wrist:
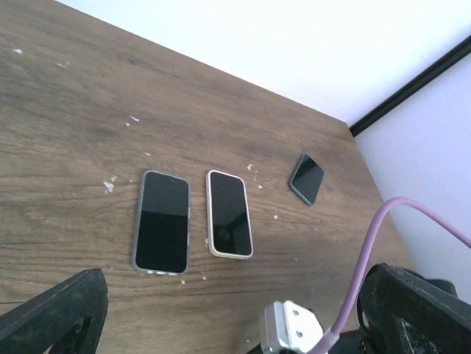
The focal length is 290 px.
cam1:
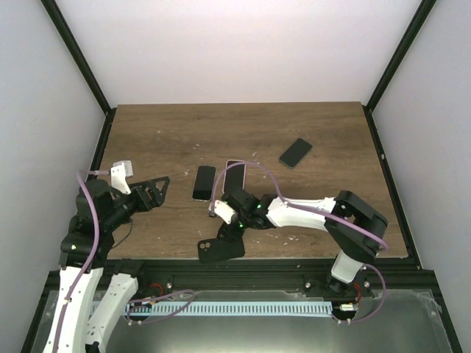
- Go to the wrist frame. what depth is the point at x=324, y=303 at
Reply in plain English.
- I'd say 50.6 cm.
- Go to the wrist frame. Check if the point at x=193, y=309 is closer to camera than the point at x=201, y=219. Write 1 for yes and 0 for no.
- 1
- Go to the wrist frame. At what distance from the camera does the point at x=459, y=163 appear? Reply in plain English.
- I'd estimate 75.4 cm.
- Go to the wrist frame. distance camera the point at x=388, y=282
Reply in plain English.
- It's 8.6 cm away.
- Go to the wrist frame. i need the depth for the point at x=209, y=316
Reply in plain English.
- The camera is 37.8 cm from the point at x=209, y=316.
